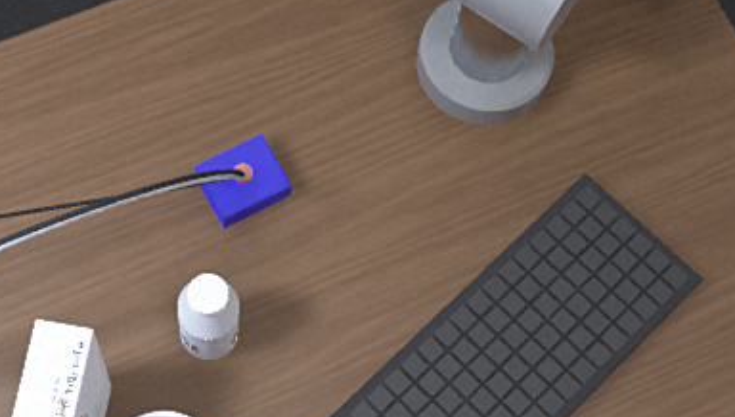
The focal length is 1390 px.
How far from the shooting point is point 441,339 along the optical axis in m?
1.11

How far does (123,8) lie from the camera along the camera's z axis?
1.21 meters

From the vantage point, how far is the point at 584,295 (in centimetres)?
113.9

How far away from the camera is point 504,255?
1.15 meters

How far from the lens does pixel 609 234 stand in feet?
3.80

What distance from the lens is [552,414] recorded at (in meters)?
1.10

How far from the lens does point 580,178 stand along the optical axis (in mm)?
1177
